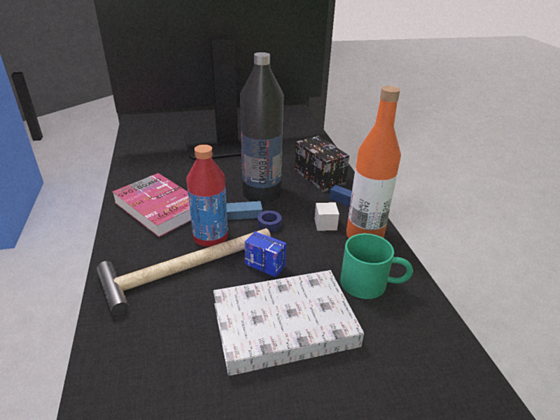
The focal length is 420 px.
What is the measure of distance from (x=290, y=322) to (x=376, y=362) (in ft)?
0.449

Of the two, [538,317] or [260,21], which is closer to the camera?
[260,21]

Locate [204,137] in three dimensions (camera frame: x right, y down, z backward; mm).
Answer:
(-214, -204, -1195)

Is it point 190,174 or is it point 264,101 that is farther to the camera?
point 264,101

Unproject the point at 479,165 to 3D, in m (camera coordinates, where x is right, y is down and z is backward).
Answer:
(1.264, -0.281, -2.686)

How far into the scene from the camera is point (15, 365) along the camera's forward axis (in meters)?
1.429

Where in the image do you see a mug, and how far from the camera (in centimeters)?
[367,274], 68.8 centimeters

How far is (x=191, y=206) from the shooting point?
0.782 m

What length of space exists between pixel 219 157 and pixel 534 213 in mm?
1905

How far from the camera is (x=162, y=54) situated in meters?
1.009

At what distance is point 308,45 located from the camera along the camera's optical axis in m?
1.099

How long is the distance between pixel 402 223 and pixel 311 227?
4.558 ft

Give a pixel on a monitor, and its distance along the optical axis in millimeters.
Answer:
(209, 56), 1043 millimeters

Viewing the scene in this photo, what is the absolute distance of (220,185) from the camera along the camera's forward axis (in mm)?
760

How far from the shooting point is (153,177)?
0.973 metres

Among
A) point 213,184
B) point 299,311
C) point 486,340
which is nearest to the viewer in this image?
point 299,311

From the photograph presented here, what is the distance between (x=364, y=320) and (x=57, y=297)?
1440 millimetres

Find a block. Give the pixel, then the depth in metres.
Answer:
(243, 210), 0.887 metres

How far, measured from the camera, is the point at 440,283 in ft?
5.929

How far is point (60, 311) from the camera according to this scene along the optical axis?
1.627 meters

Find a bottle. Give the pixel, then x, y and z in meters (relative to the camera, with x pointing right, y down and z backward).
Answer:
(376, 171), at (0.168, -0.068, -0.741)
